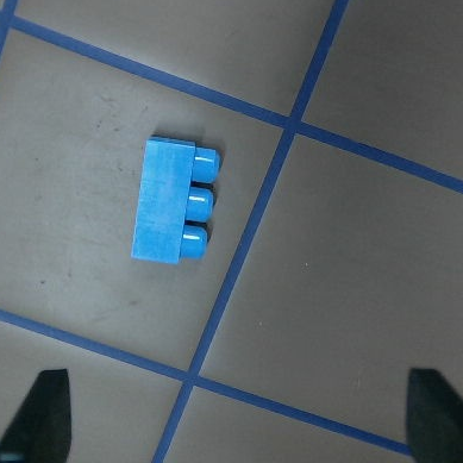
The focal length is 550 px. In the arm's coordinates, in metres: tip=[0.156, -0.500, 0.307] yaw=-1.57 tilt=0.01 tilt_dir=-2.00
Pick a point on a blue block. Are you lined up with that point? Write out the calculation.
Blue block: pixel (170, 201)
Spot straight below the gripper: (214, 206)
Offset right in the image ≈ -0.035 m
Offset up in the image ≈ 0.010 m
Image right, in the arm's axes = (cos(yaw), sin(yaw)) = (cos(-1.57), sin(-1.57)) = (0.001, -1.000)
Image up, in the arm's axes = (-sin(yaw), cos(yaw)) = (1.000, 0.001)
Move = offset right × image right + offset up × image up = -0.035 × (0.001, -1.000) + 0.010 × (1.000, 0.001) = (0.010, 0.035) m
New position = tip + move = (0.156, -0.500) + (0.010, 0.035) = (0.166, -0.465) m
Distance to move = √(0.010² + 0.035²) = 0.036 m
Lined up (within 0.02 m)? 0.036 ≥ 0.02, so no
